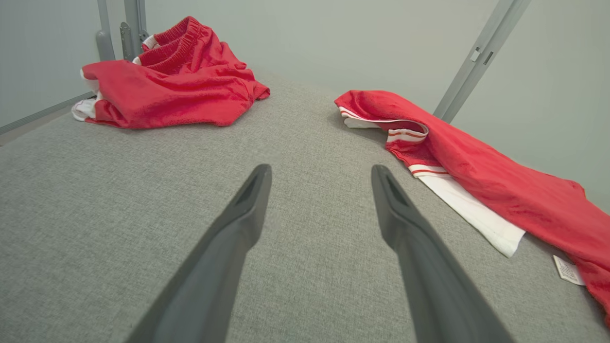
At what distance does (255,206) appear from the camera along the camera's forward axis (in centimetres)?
8.7

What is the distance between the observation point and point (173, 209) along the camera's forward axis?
0.21m

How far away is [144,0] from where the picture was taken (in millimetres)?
737

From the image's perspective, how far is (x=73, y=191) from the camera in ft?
0.65

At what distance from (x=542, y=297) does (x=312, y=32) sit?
71.7 cm

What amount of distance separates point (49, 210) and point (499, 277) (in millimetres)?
375

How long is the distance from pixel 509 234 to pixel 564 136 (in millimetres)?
716

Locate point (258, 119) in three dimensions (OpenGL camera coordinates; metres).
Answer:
(-0.059, 0.067, -0.321)

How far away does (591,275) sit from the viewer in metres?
0.23

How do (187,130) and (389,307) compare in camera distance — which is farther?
(187,130)

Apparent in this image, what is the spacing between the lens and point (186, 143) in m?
0.26

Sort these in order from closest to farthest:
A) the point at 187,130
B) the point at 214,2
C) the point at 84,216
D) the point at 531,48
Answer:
the point at 84,216 < the point at 187,130 < the point at 531,48 < the point at 214,2

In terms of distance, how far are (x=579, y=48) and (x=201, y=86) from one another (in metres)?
0.88

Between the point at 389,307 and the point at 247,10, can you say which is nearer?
the point at 389,307

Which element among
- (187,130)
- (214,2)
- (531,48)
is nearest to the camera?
(187,130)

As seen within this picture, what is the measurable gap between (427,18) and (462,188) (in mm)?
526

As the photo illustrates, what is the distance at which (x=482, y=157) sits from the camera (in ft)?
0.97

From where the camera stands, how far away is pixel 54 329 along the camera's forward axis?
0.15 meters

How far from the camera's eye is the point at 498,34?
1.950 ft

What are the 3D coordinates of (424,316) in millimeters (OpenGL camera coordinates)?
(29, -35, -61)

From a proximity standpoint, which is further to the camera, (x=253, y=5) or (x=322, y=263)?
(x=253, y=5)

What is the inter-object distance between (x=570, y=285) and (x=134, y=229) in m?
0.40

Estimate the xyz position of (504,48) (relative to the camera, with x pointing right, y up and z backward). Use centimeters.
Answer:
(51.9, 32.1, -60.8)
